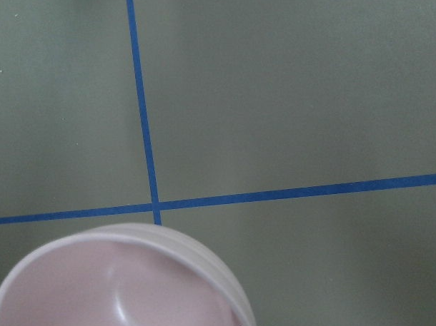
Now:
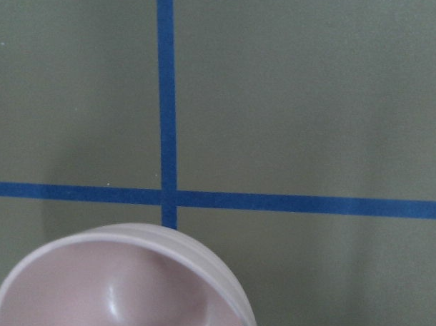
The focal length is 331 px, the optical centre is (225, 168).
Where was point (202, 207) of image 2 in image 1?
[171, 209]
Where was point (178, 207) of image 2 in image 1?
[160, 211]
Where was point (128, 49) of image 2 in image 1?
[130, 138]
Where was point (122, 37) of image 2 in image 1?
[127, 133]
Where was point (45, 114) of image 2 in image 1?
[98, 174]
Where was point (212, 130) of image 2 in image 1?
[171, 170]
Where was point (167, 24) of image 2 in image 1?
[146, 124]
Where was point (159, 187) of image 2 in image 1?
[148, 201]
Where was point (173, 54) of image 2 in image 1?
[150, 137]
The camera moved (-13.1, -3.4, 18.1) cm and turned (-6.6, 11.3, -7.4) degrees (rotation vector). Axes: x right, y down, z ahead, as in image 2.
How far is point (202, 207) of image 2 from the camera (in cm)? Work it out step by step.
Match in image 1: (171, 209)
Lens distortion: small
Corrected for the turn = (171, 209) rotated by (6.6, -11.3, 7.4) degrees = (99, 160)
Disparity in x = 99 - 202 = -103 px
Pixels from centre = 99 - 225 = -126 px
Depth = (focal length · move right - pixels from centre · move ahead) / disparity = (331 · (-13.1) - (-126) · 18.1) / (-103) = (-4336.1 - (-2280.6)) / (-103) = -2055.5 / (-103) = 20.0 cm
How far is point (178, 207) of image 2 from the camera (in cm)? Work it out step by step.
Match in image 1: (160, 211)
Lens distortion: small
Corrected for the turn = (160, 211) rotated by (6.6, -11.3, 7.4) degrees = (86, 161)
Disparity in x = 86 - 178 = -92 px
Pixels from centre = 86 - 225 = -139 px
Depth = (focal length · move right - pixels from centre · move ahead) / disparity = (331 · (-13.1) - (-139) · 18.1) / (-92) = (-4336.1 - (-2515.9)) / (-92) = -1820.2 / (-92) = 19.8 cm
